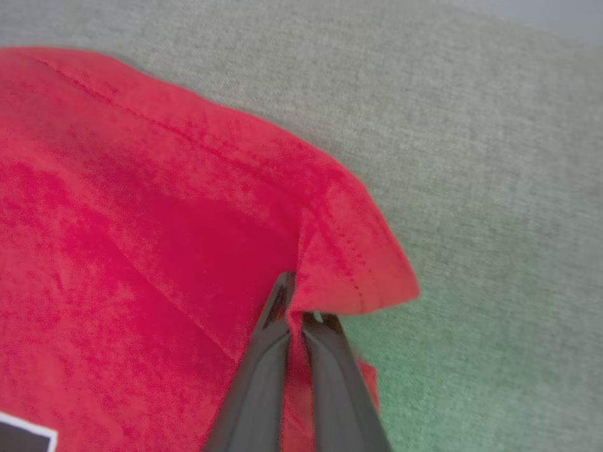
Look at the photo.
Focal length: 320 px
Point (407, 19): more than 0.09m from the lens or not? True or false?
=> True
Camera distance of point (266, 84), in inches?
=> 4.8
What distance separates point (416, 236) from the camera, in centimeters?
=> 10.5
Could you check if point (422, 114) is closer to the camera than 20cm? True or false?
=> True
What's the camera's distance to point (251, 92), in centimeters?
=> 12.1
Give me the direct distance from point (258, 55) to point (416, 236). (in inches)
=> 3.5
